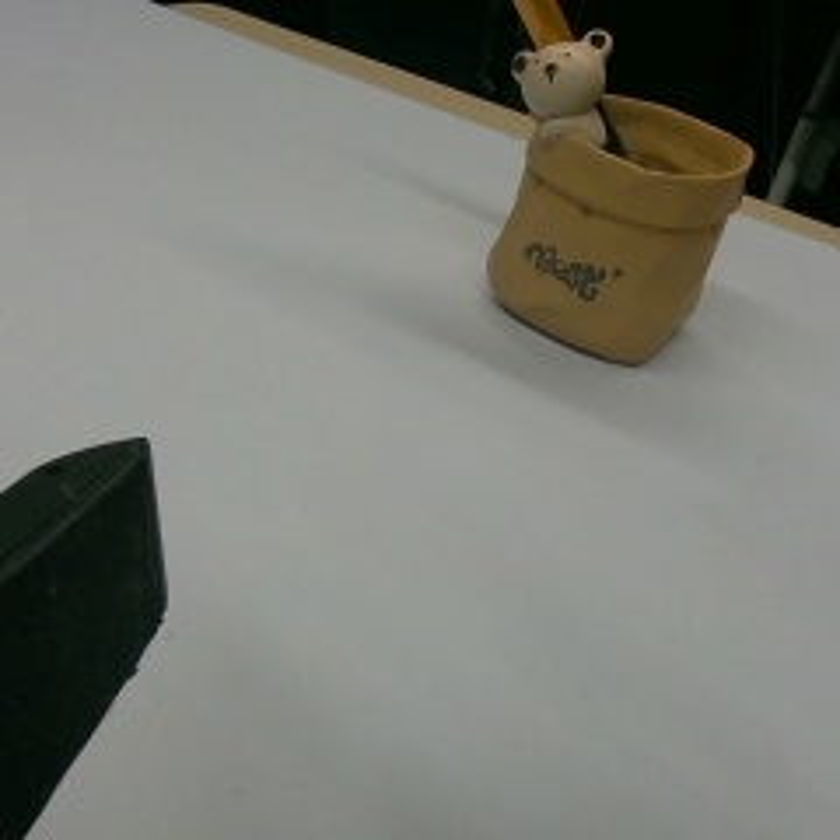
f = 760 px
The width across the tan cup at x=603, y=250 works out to seven centimetres.
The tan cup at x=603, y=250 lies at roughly twenty-six centimetres from the camera.
